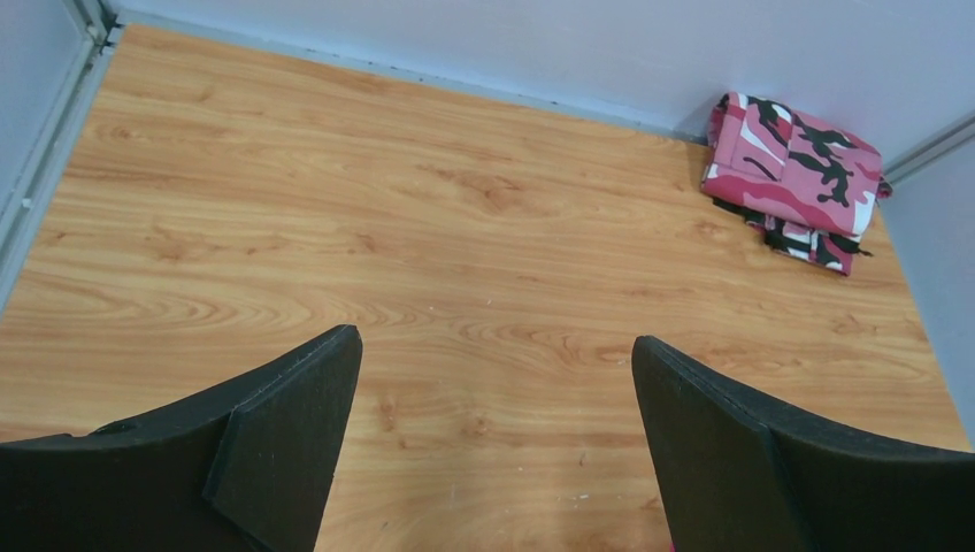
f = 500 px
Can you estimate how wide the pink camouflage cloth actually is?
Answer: 23.3 centimetres
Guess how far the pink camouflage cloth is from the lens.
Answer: 67.8 centimetres
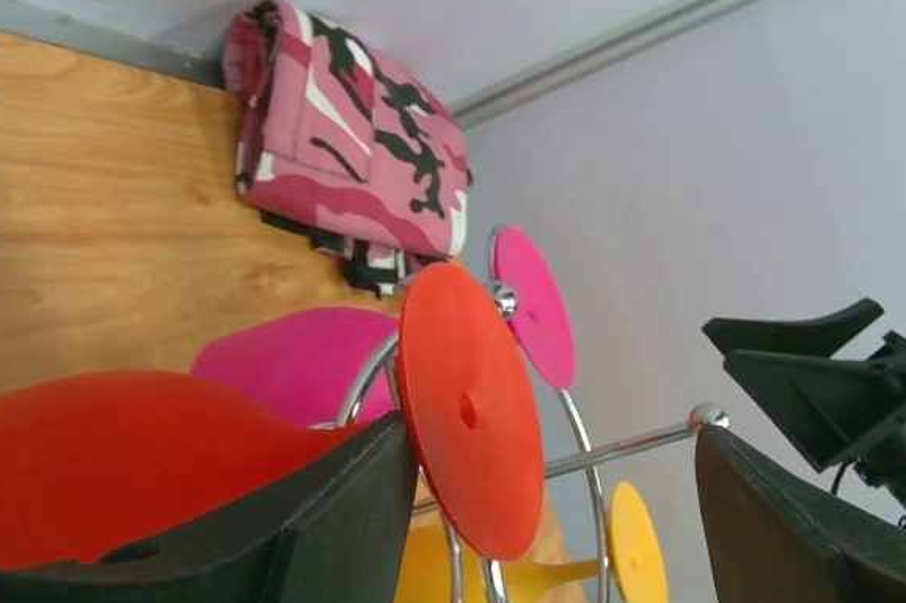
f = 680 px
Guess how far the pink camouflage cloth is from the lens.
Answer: 54.4 centimetres
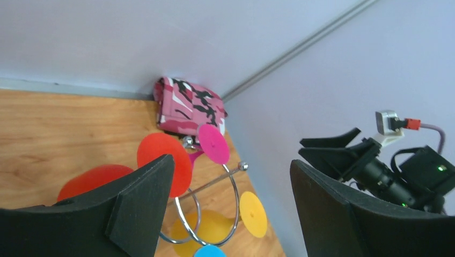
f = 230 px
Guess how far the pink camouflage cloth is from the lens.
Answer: 69.4 centimetres
